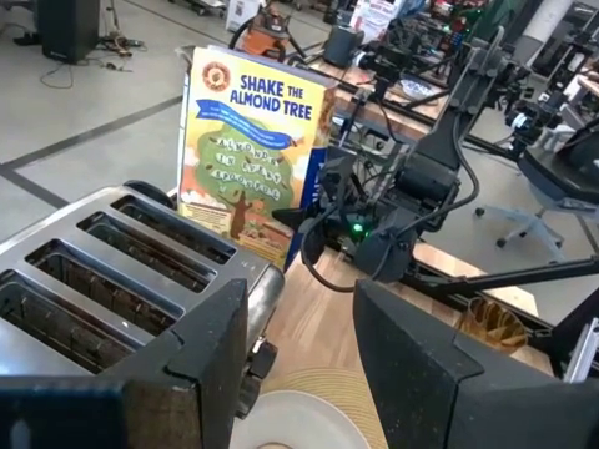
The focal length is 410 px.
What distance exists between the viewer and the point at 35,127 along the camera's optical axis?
88.69 inches

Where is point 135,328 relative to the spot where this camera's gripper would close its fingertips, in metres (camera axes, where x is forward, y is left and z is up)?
(0.192, 0.129, -0.060)

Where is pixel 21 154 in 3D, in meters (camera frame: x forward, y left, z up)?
(2.026, 1.472, 0.374)

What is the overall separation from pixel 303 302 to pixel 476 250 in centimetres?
234.5

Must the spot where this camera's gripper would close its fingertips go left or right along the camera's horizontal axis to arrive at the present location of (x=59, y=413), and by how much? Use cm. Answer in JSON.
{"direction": "left", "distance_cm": 2.3}

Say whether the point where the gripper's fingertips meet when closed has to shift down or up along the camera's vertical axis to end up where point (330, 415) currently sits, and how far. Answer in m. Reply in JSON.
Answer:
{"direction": "down", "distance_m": 0.215}

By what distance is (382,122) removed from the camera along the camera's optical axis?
1767mm

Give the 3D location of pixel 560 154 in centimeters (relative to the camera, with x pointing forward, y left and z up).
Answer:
(304.7, -188.1, 50.9)

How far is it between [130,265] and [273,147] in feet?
0.915

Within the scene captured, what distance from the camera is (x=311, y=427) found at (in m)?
0.480

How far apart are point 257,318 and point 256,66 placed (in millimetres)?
325

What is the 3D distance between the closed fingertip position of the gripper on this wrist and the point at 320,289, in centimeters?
59.6

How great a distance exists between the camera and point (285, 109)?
0.527 m

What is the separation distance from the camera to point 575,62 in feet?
14.840

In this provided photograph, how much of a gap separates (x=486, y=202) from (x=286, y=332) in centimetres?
319.3

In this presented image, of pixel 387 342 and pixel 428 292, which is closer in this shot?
pixel 387 342

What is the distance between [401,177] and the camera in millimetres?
513

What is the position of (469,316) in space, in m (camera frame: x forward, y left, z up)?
(0.616, -0.251, -0.136)

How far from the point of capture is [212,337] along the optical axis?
70 millimetres

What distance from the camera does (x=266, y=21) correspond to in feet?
14.143

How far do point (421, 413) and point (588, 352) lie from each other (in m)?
0.795

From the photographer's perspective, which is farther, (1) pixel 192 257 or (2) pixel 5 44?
(2) pixel 5 44

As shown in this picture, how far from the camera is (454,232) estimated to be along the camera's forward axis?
2815 millimetres

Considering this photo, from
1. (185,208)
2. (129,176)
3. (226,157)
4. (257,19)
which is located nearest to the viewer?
(226,157)

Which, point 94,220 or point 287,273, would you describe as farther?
point 287,273

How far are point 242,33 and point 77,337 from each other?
452.4 centimetres

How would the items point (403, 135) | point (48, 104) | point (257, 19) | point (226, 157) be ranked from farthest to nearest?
point (257, 19), point (48, 104), point (403, 135), point (226, 157)
